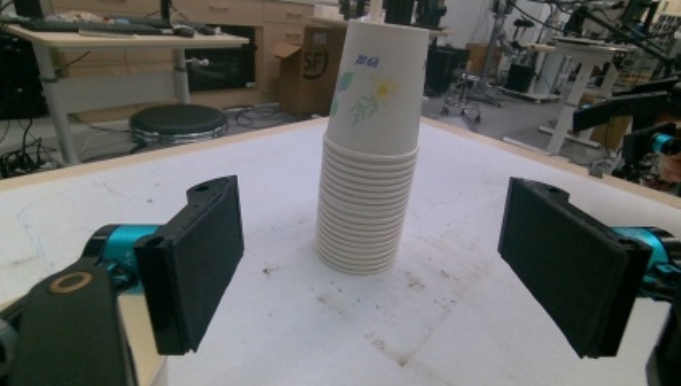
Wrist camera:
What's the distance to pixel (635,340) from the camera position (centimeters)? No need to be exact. I'd say 25 centimeters.
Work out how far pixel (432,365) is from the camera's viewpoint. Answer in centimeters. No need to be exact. It's about 21 centimeters away.
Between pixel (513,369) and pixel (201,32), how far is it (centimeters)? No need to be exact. Looks like 175 centimeters.
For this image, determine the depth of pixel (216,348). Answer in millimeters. Depth: 208 millimeters.
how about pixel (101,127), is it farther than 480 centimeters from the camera no
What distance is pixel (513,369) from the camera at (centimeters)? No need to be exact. Looks like 22 centimeters.
